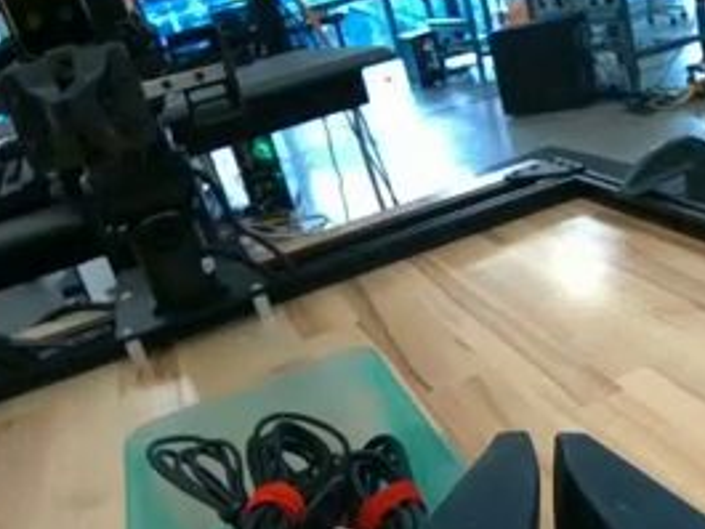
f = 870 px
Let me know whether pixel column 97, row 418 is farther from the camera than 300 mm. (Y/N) Y
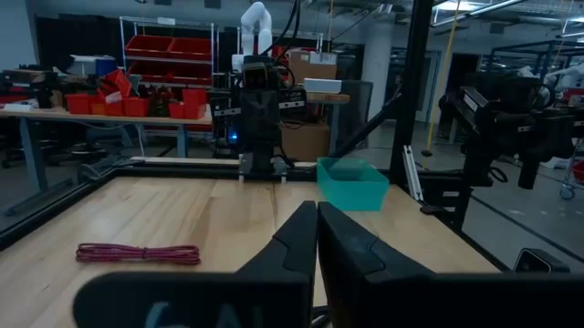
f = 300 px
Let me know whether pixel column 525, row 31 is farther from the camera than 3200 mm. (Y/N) Y
